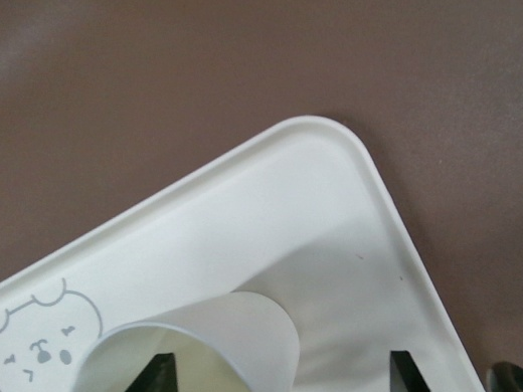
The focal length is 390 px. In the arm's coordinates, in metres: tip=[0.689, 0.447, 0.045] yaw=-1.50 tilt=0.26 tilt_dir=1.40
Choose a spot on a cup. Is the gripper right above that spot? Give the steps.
Cup: at (235, 349)
Where the gripper would land: (282, 360)
Error right in the picture ≈ -0.008 m
Error up in the picture ≈ 0.016 m
Picture right, in the arm's axes = (cos(yaw), sin(yaw)) = (cos(-1.50), sin(-1.50)) = (0.071, -0.997)
Picture up, in the arm's axes = (-sin(yaw), cos(yaw)) = (0.997, 0.071)
Move = error right × picture right + error up × picture up = -0.008 × (0.071, -0.997) + 0.016 × (0.997, 0.071) = (0.015, 0.009) m
Goal = tip + move = (0.689, 0.447) + (0.015, 0.009) = (0.704, 0.456) m
Distance to move = √(0.015² + 0.009²) = 0.017 m
Lined up (within 0.02 m)? 0.017 < 0.02, so yes
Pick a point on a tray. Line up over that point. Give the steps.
Tray: at (316, 197)
Where the gripper would land: (282, 360)
Error right in the picture ≈ 0.006 m
Error up in the picture ≈ 0.069 m
Picture right, in the arm's axes = (cos(yaw), sin(yaw)) = (cos(-1.50), sin(-1.50)) = (0.071, -0.997)
Picture up, in the arm's axes = (-sin(yaw), cos(yaw)) = (0.997, 0.071)
Move = error right × picture right + error up × picture up = 0.006 × (0.071, -0.997) + 0.069 × (0.997, 0.071) = (0.069, -0.001) m
Goal = tip + move = (0.689, 0.447) + (0.069, -0.001) = (0.758, 0.446) m
Distance to move = √(0.069² + (-0.001)²) = 0.069 m
Lined up to begin with (within 0.02 m)? 0.069 ≥ 0.02, so no
